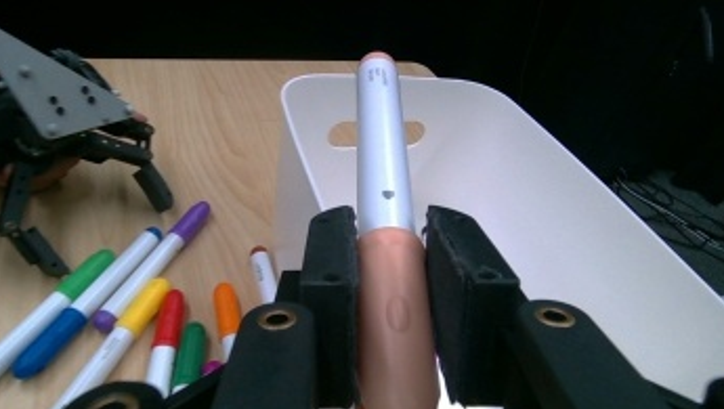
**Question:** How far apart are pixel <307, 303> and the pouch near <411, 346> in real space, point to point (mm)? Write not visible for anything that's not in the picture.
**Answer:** not visible

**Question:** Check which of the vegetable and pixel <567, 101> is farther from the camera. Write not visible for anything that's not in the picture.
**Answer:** not visible

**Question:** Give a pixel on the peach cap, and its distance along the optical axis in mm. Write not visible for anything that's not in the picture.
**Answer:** <395, 328>, 85 mm

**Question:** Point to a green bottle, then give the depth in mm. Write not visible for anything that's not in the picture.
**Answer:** not visible

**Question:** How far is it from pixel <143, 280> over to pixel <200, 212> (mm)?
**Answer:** 78 mm.

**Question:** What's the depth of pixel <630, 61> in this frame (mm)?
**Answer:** 1412 mm.

